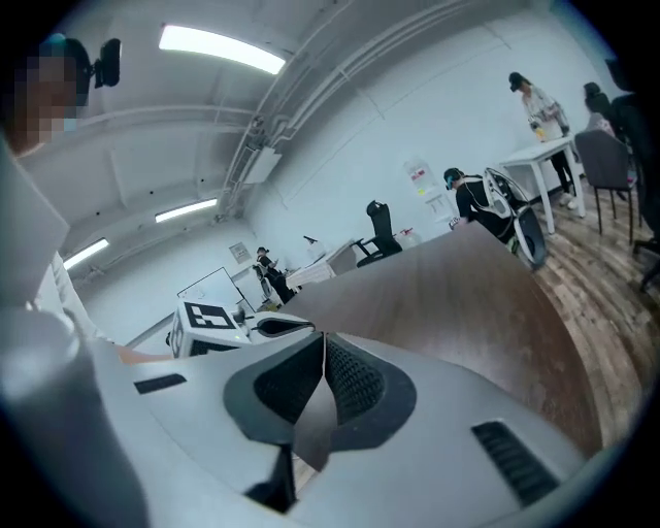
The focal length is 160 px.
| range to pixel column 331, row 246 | 3.15 metres. |
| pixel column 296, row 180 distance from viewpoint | 2.98 metres. |
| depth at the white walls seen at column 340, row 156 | 2.30 metres. |
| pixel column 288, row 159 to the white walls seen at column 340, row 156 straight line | 1.22 metres. |
